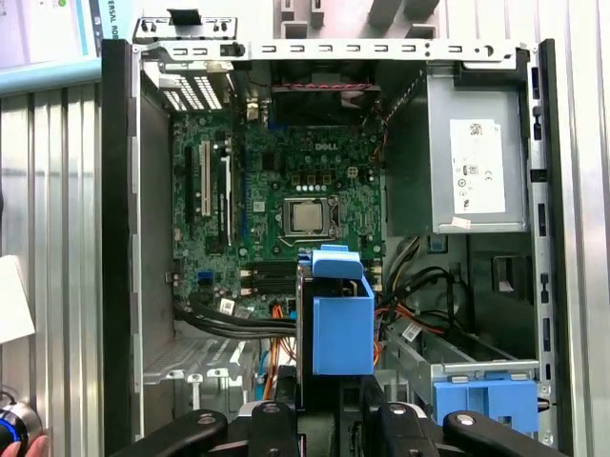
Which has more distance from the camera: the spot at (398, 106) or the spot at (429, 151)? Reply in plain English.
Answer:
Comparing the spot at (429, 151) with the spot at (398, 106), the object at greater depth is the spot at (398, 106).
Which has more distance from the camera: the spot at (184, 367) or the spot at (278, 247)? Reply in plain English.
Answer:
Comparing the spot at (278, 247) with the spot at (184, 367), the object at greater depth is the spot at (278, 247).
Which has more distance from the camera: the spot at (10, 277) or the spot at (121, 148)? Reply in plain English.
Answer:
Comparing the spot at (121, 148) with the spot at (10, 277), the object at greater depth is the spot at (10, 277).
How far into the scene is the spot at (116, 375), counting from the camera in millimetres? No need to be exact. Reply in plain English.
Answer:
The range from the camera to the spot at (116, 375) is 277 mm.
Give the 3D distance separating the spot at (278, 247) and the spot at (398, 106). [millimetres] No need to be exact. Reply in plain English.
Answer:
The actual distance between the spot at (278, 247) and the spot at (398, 106) is close to 202 mm.
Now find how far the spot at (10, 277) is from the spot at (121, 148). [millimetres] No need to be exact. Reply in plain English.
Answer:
As the crow flies, the spot at (121, 148) to the spot at (10, 277) is 287 mm.
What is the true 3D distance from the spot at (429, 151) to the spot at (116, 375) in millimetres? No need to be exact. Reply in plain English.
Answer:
The spot at (429, 151) and the spot at (116, 375) are 300 mm apart.
